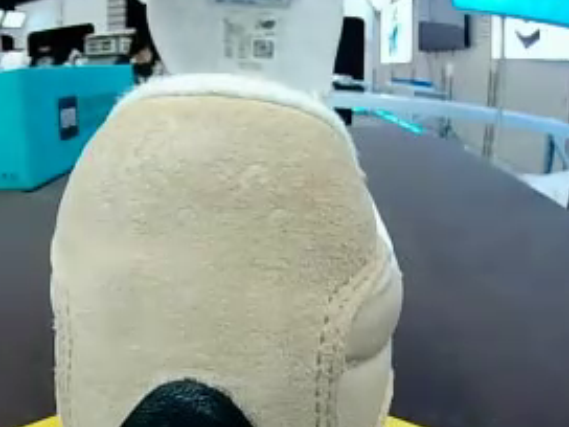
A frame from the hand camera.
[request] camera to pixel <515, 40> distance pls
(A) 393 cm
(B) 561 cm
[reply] (A)
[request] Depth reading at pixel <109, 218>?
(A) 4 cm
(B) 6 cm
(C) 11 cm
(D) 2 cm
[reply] (B)
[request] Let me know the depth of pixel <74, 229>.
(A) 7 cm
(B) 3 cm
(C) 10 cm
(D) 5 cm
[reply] (A)
